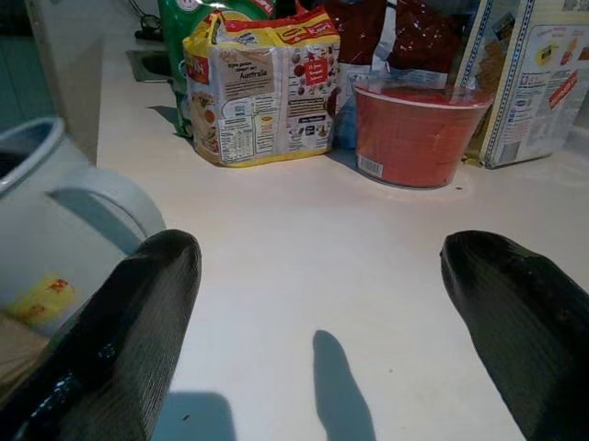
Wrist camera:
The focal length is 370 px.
[request] How far away from the viewer does the surface at 533,161 sit in inches? No need to be exact.
[reply] Roughly 18 inches
[request] Find the real distance, not the image one, between the surface at 533,161 and the surface at 283,165. Report lengths in inches. No need to be exact.
[reply] Roughly 12 inches
[request] Checking: how far is the surface at 279,155 from my camera right now in inches? No need to be exact.
[reply] Roughly 15 inches
[request] Where along the depth axis is the surface at 540,201, counting from the camera in inches? No need to be exact.
[reply] Roughly 14 inches
[request] What's the camera depth reading for the surface at 283,165 in inches? No need to be exact.
[reply] Roughly 15 inches
